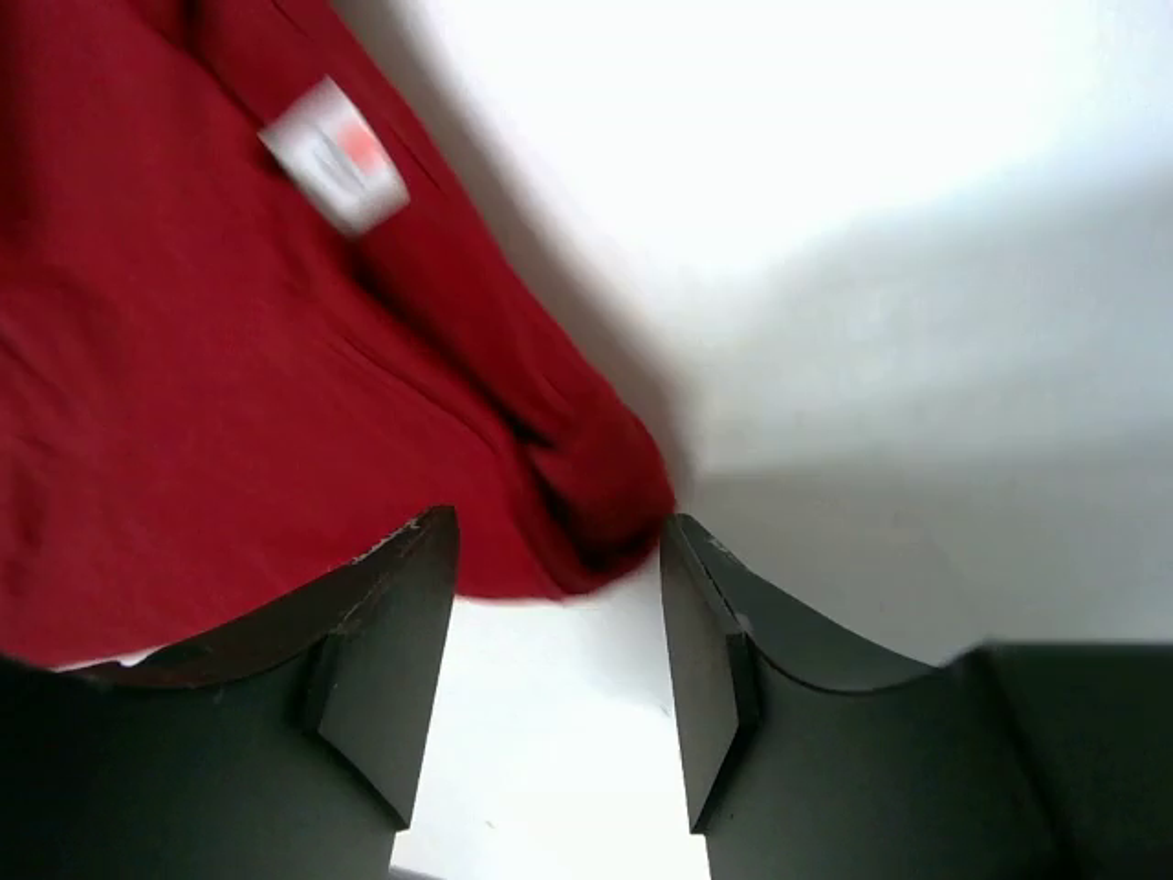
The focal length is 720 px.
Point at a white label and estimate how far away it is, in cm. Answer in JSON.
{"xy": [336, 158], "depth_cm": 16.2}
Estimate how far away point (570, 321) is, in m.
0.16
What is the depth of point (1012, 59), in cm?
10.3
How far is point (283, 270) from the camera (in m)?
0.17
